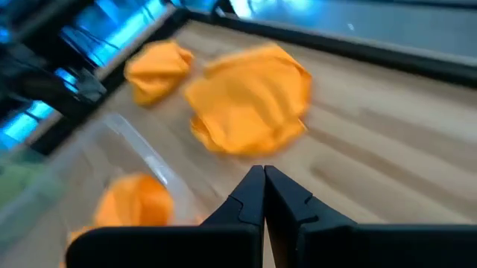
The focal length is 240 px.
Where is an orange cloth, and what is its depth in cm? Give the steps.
Position in the image: (249, 97)
Edges: (192, 120), (310, 87)
Apparent size = sqrt((310 - 192)^2 + (120 - 87)^2) = 123 px
True size ≈ 19.5 cm
Depth = focal length * true size / apparent size = 240 * 19.5 / 123 = 38.0 cm
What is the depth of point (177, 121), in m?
0.448
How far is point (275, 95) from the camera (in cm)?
34.4
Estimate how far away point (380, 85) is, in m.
0.322
